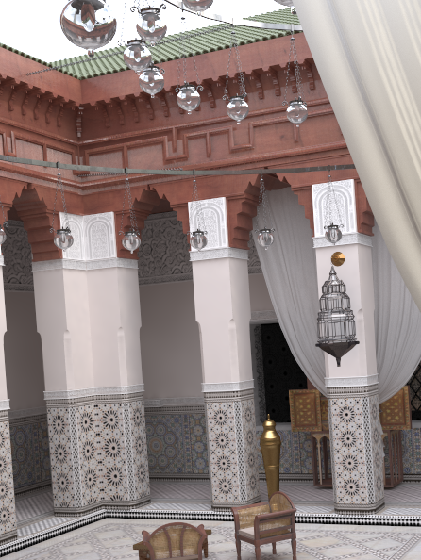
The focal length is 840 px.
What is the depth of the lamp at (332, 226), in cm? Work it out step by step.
Endpoints: (327, 168), (339, 240)
Real span ≈ 33.8 cm
Span in the image = sqrt((339 - 327)^2 + (240 - 168)^2) = 73 px
Depth = focal length * real span / span in the image = 840 * 33.8 / 73 = 388.9 cm
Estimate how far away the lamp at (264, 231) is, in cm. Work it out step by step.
Endpoints: (263, 173), (260, 245)
Real span ≈ 33.2 cm
Span in the image = sqrt((263 - 260)^2 + (245 - 173)^2) = 72 px
Depth = focal length * real span / span in the image = 840 * 33.2 / 72 = 387.3 cm
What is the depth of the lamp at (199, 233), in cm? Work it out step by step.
Endpoints: (194, 171), (202, 250)
Real span ≈ 36.1 cm
Span in the image = sqrt((202 - 194)^2 + (250 - 171)^2) = 79 px
Depth = focal length * real span / span in the image = 840 * 36.1 / 79 = 383.8 cm
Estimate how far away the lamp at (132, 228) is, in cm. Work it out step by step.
Endpoints: (127, 172), (127, 250)
Real span ≈ 34.2 cm
Span in the image = 250 - 172 = 78 px
Depth = focal length * real span / span in the image = 840 * 34.2 / 78 = 368.3 cm
